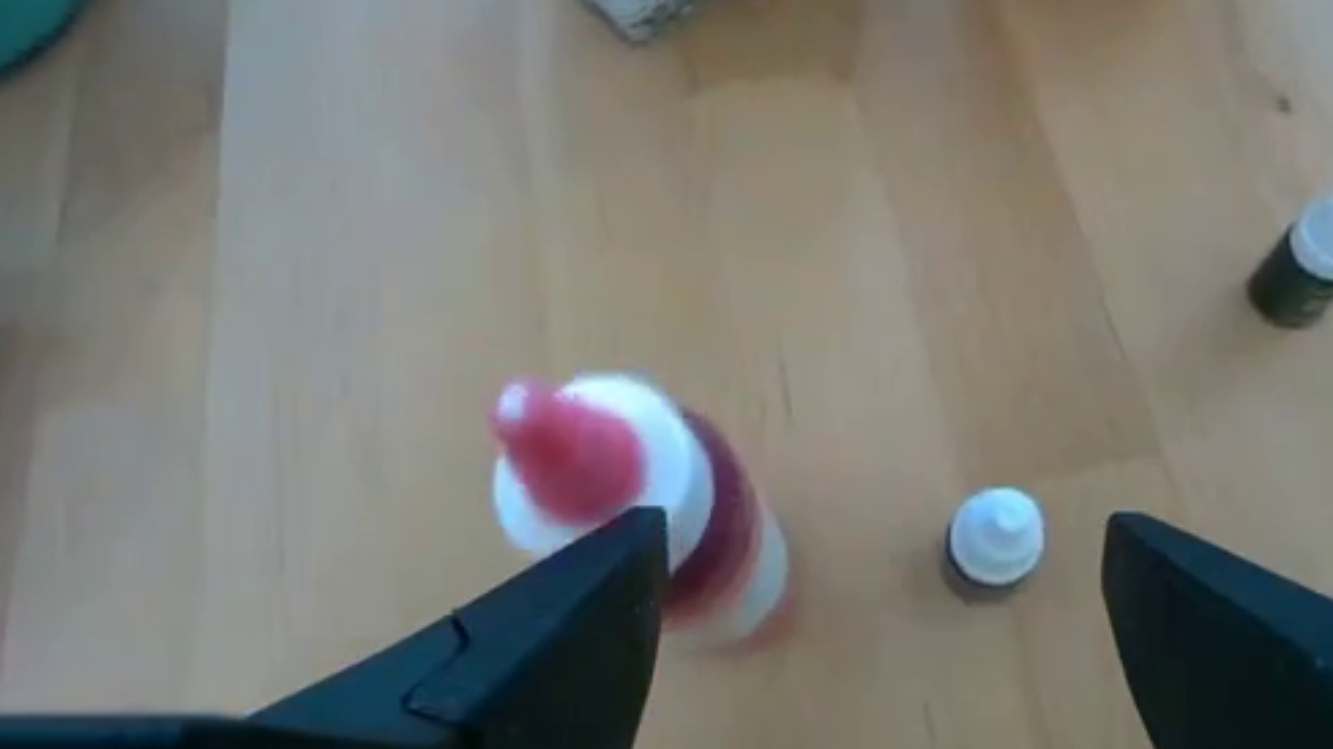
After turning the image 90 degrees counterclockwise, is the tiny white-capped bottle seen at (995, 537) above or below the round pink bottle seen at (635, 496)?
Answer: above
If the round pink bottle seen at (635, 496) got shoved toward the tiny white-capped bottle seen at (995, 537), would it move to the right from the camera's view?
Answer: yes
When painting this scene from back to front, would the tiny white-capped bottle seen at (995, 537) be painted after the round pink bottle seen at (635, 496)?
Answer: no
